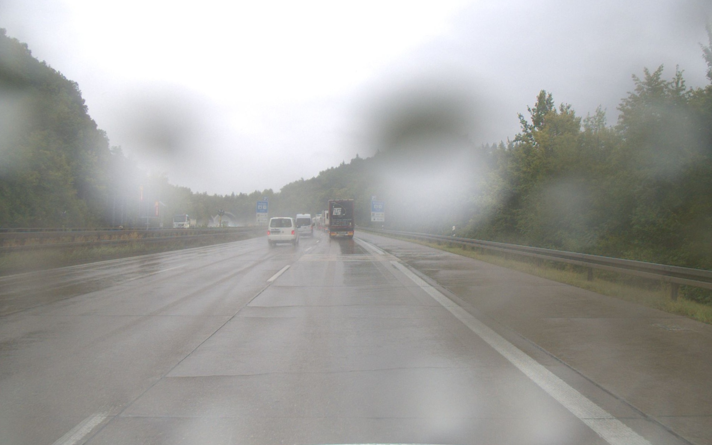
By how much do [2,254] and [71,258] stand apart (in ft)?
14.7

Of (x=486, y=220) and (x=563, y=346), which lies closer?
(x=563, y=346)

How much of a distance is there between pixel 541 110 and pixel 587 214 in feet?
52.2

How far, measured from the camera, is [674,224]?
59.6 ft

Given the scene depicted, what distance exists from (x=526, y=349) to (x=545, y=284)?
8.00 m

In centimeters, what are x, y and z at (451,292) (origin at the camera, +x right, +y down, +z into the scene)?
(212, 147, 1339)

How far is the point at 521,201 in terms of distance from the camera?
36827 millimetres

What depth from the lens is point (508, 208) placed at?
38325mm

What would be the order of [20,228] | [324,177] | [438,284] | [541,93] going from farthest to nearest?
[20,228], [324,177], [541,93], [438,284]

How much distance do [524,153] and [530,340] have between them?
31.6 m

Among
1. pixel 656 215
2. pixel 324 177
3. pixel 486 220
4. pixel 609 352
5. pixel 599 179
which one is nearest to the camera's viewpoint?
pixel 609 352

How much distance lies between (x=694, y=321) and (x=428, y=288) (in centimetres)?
624

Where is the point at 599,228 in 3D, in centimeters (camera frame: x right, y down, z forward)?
(1096, 26, 2715)

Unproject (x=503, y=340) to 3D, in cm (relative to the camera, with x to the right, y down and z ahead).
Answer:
(197, 150, 808)

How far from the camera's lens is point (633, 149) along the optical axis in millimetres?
21920

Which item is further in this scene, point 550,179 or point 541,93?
point 541,93

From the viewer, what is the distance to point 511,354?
7.18 m

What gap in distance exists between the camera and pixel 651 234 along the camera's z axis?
65.2 ft

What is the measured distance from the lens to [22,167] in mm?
71555

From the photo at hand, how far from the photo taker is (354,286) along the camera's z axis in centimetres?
6223

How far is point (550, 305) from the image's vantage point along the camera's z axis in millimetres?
11447

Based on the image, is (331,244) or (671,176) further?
(331,244)

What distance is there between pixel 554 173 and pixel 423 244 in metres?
13.1
